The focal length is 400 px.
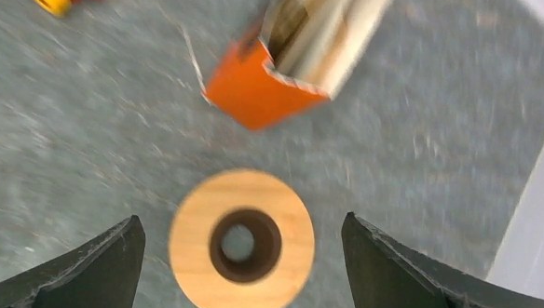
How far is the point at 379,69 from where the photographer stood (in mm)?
416

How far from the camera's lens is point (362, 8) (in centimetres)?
26.2

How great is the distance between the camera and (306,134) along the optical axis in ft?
1.235

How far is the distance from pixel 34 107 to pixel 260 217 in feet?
0.633

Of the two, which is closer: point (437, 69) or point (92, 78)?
point (92, 78)

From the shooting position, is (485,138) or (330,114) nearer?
(330,114)

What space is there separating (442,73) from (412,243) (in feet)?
0.603

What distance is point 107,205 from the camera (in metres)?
0.305

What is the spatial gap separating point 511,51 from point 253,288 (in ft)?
1.335

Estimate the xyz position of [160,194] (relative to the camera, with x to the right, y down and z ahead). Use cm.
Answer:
(-9.1, 3.3, 32.1)

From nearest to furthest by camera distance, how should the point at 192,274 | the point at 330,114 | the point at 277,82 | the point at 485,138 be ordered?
the point at 277,82 → the point at 192,274 → the point at 330,114 → the point at 485,138

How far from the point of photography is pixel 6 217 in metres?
0.279

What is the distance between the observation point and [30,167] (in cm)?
28.9

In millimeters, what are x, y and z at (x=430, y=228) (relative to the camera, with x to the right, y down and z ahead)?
(161, 76, 415)

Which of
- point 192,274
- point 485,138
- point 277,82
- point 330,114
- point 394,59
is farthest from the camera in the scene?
point 485,138

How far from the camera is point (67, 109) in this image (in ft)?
0.997

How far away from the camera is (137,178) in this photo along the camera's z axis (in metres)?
0.316

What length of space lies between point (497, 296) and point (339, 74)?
18.1 cm

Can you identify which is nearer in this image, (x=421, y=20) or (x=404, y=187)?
(x=404, y=187)

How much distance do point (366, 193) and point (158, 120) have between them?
0.205 metres

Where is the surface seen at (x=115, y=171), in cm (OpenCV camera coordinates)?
(-12.4, 1.4, 31.1)

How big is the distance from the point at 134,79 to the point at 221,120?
78 mm

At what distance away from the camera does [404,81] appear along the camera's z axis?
426 millimetres
